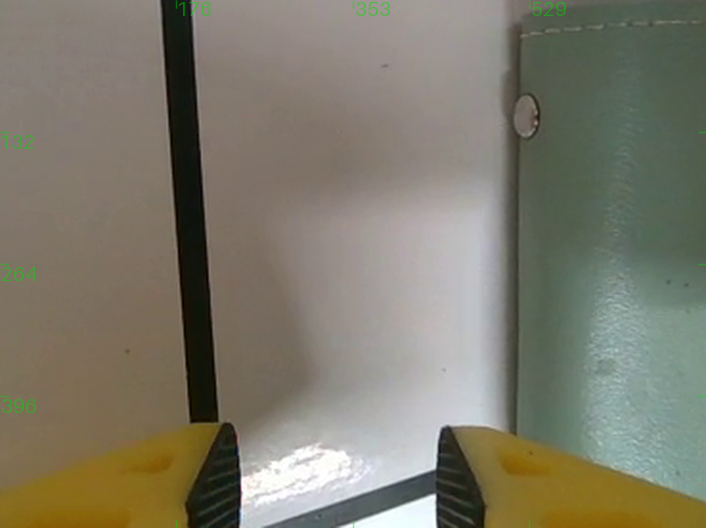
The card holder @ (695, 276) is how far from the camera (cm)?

11 centimeters

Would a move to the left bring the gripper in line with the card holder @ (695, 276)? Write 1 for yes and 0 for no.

0

